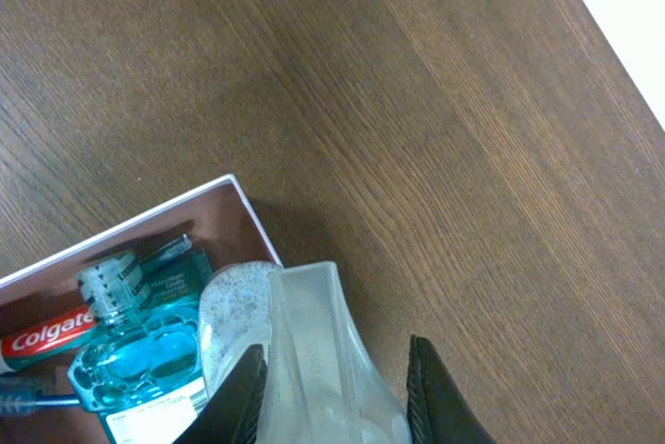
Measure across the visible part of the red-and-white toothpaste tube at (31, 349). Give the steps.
Real size ≈ 1.9 cm
Opposite edges: (23, 330), (36, 361)
Size in the image = sqrt((36 - 23)^2 + (361 - 330)^2) = 34 px
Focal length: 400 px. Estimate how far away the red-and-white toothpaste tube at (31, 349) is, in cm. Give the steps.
Depth = focal length * real size / size in the image = 400 * 1.9 / 34 = 22.4 cm
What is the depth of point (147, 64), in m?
0.269
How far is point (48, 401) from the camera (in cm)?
23.0
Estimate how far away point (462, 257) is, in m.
0.300
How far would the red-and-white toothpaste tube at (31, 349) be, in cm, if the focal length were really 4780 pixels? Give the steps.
Depth = focal length * real size / size in the image = 4780 * 1.9 / 34 = 267.1 cm
